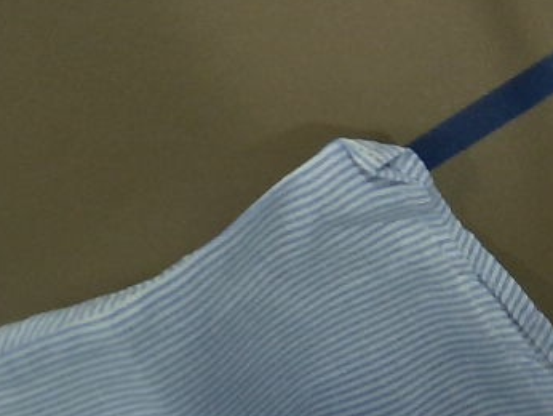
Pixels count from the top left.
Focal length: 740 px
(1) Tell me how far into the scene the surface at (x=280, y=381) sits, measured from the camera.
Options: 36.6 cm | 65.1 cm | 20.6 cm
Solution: 20.6 cm
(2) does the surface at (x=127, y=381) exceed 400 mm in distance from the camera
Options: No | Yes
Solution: No
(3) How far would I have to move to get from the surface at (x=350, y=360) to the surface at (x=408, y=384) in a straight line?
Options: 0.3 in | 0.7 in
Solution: 0.7 in
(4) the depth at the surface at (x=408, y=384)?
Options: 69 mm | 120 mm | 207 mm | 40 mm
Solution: 207 mm
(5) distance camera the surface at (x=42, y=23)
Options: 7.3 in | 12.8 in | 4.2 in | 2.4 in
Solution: 7.3 in
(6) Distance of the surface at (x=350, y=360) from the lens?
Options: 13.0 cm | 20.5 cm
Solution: 20.5 cm
